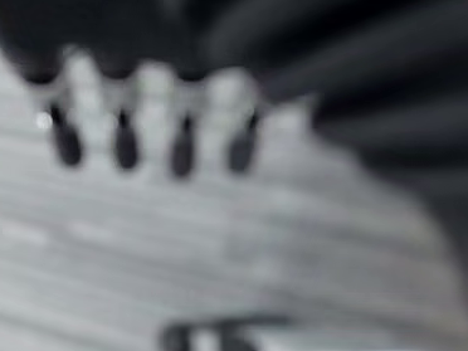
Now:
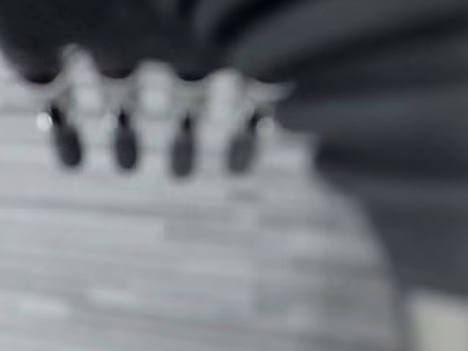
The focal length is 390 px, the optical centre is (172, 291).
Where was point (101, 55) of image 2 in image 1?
on the gripper
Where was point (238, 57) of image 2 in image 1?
on the gripper
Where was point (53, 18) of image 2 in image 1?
on the gripper
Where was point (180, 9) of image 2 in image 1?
on the gripper
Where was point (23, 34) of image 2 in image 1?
on the gripper
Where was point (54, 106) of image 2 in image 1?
on the gripper
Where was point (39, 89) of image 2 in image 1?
on the gripper
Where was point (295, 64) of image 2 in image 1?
on the gripper
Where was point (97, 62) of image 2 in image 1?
on the gripper
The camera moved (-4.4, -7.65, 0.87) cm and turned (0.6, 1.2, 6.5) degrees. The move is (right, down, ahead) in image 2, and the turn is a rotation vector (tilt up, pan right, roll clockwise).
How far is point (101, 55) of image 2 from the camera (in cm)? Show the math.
Match in image 1: it moves with the camera, so can't triangulate
Depth ≈ 9.1 cm
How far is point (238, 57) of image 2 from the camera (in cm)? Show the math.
Match in image 1: it moves with the camera, so can't triangulate
Depth ≈ 7.0 cm
